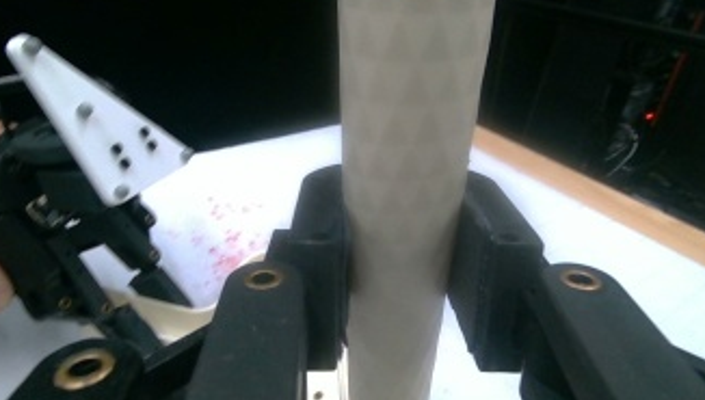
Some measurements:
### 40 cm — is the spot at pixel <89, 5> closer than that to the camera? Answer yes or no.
No

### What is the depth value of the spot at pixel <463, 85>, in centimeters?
Depth: 7.4 cm.

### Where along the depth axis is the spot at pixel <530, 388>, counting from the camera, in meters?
I'd say 0.075 m.

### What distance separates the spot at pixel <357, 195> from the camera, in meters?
Roughly 0.085 m from the viewpoint.

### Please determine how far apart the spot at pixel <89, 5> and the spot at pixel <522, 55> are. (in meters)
Looks like 1.095 m.

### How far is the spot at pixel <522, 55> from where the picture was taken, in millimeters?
It's roughly 1346 mm from the lens.

